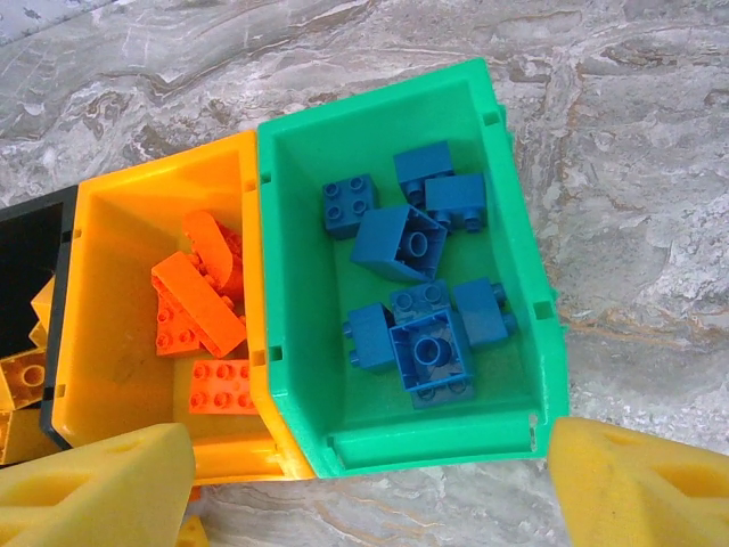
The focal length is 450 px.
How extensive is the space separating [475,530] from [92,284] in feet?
0.811

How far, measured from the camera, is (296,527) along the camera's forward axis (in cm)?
25.0

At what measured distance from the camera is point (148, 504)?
0.077 meters

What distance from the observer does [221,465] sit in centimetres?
22.9

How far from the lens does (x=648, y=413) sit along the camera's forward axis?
0.708 ft

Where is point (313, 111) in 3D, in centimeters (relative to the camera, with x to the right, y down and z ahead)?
(-2.7, -8.4, 22.9)

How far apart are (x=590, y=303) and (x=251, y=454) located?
194 mm

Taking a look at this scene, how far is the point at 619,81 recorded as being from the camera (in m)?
0.266

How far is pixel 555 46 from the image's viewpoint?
285 mm

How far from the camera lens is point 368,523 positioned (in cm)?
24.0

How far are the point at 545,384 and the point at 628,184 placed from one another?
146mm

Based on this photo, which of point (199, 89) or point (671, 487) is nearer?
point (671, 487)

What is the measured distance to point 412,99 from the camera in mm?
218

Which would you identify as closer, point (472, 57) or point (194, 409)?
point (194, 409)

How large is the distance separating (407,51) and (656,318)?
237 mm

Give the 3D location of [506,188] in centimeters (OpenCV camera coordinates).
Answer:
(5.9, -3.6, 18.8)

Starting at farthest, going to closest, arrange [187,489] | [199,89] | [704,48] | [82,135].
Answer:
[82,135]
[199,89]
[704,48]
[187,489]

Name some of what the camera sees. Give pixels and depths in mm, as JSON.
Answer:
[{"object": "green plastic bin", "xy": [518, 241], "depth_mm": 181}]
